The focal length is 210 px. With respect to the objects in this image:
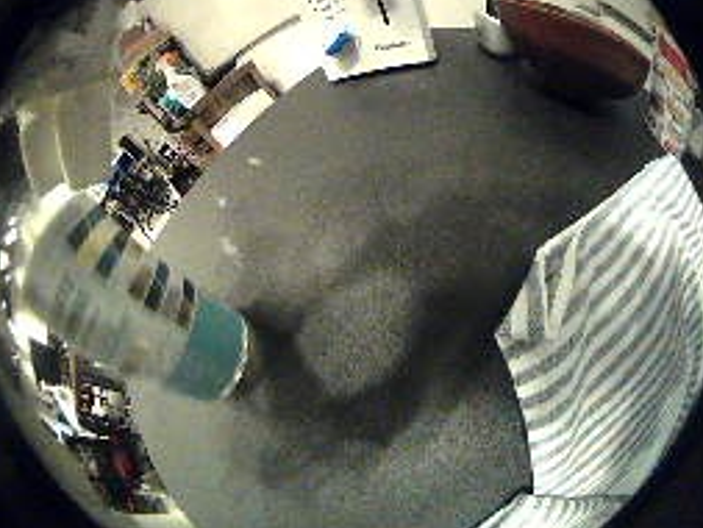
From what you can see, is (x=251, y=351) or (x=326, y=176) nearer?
(x=251, y=351)

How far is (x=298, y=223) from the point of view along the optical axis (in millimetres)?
156

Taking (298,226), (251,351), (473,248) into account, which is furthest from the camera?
(298,226)

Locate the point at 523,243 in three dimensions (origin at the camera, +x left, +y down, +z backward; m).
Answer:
(-0.093, -0.009, -0.092)

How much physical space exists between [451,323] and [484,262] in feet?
0.12

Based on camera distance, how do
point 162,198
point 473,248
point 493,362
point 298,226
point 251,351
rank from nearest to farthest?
point 493,362 → point 473,248 → point 251,351 → point 298,226 → point 162,198

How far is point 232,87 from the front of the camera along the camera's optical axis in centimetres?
67.9

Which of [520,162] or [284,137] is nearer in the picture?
[520,162]

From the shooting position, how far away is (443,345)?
3.60 inches

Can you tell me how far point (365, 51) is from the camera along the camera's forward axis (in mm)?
194

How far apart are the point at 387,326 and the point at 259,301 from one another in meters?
0.09

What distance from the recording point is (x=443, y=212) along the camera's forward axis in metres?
0.12

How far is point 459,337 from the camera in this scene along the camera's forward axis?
0.09 m

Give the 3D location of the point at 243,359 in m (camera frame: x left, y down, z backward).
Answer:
(0.058, 0.054, -0.102)

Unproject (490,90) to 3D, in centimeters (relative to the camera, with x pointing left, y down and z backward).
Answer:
(-14.9, -17.7, -14.4)

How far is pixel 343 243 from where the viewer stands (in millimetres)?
134

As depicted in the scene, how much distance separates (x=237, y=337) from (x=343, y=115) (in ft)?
0.79

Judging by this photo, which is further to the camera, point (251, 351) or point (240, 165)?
point (240, 165)

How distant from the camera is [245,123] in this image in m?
0.62

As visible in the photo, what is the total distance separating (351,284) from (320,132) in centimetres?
18.2

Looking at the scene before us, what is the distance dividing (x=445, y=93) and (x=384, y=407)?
27.1cm

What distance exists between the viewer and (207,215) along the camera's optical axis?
0.732 feet

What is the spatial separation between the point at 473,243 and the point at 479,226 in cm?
1.1
